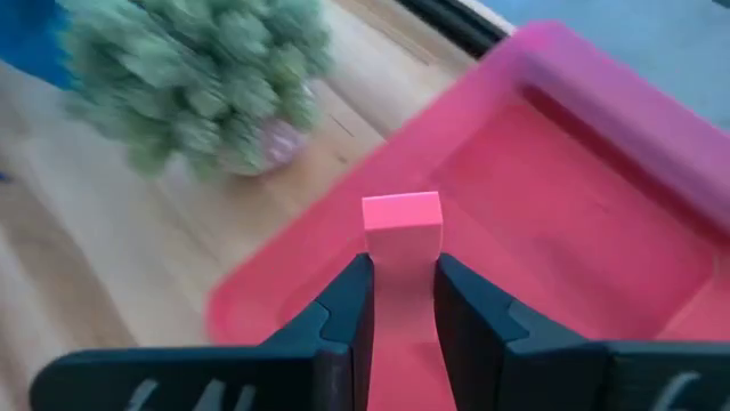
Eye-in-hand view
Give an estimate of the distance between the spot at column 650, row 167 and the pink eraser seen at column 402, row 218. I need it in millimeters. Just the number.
223
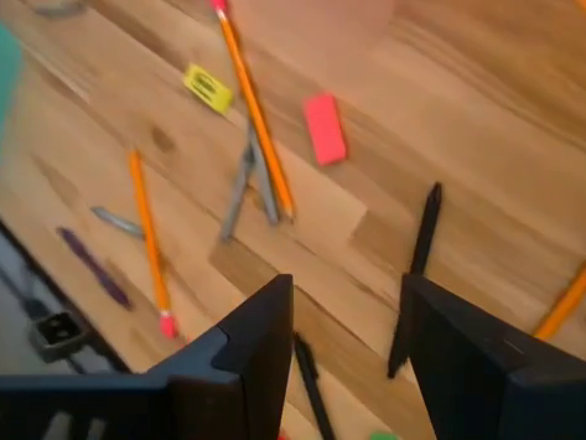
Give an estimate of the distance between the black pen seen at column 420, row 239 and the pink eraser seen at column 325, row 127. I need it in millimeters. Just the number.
105
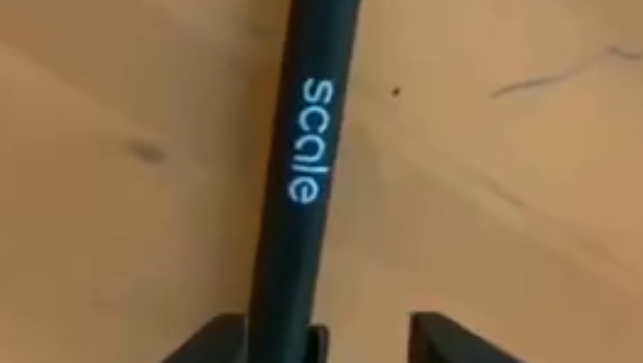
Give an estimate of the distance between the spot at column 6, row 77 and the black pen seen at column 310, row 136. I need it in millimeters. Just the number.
45
